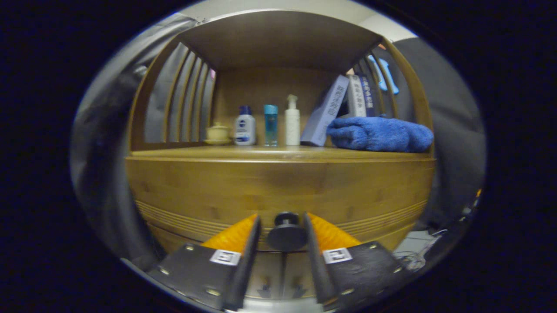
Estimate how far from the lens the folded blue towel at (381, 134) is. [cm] 14.8 centimeters.
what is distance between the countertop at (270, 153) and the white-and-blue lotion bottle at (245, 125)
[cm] 29.5 centimeters.
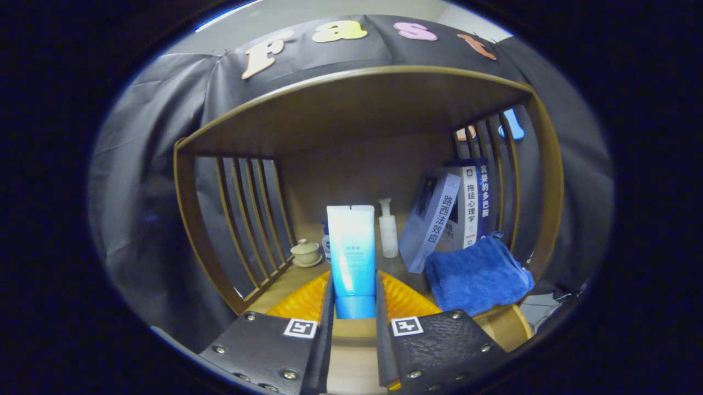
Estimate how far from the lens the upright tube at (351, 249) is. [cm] 12.1 centimeters.
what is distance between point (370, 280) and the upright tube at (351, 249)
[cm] 2.9 centimeters.
